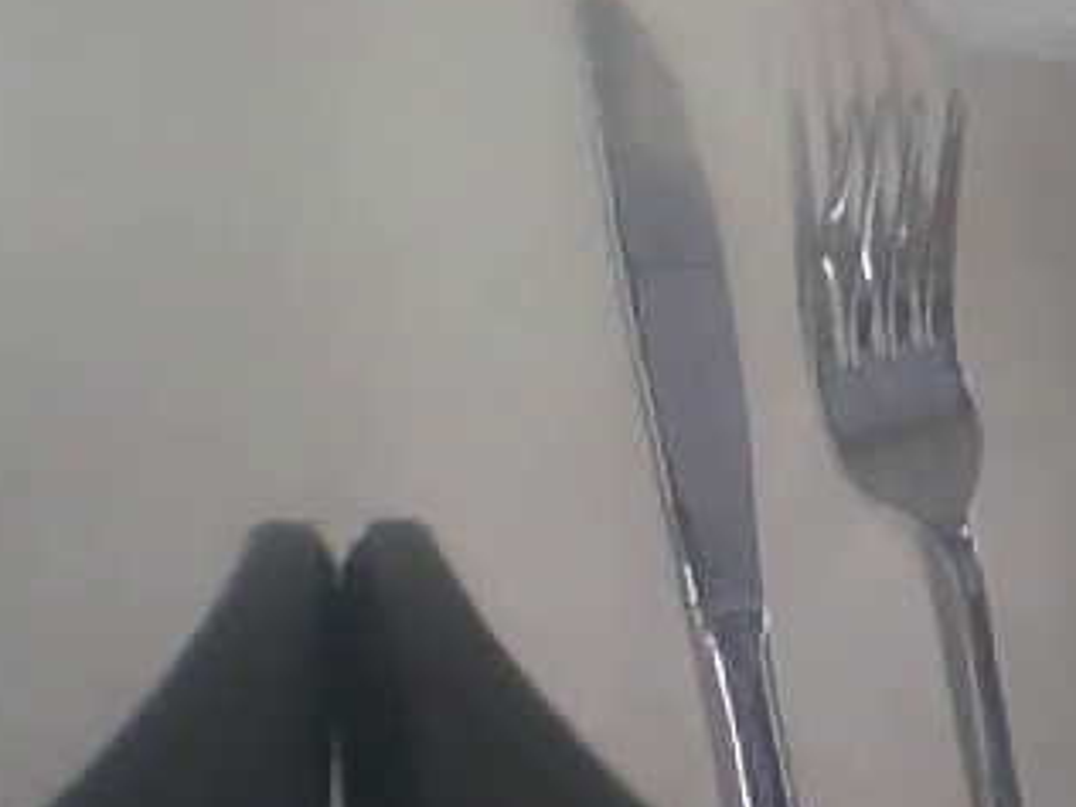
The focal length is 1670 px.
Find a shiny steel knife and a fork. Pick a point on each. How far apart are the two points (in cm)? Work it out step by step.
Shiny steel knife: pixel (672, 257), depth ≈ 26.0 cm
Fork: pixel (883, 185), depth ≈ 26.8 cm
Offset in the image plane ≈ 3.7 cm
Depth offset = 26.8 - 26.0 = 0.8 cm
Total distance = √(offset in the image plane² + depth offset²) = √(3.7² + 0.8²) = 3.8 cm
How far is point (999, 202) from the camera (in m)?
0.27
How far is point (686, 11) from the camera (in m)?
0.26
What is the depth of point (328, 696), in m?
0.09
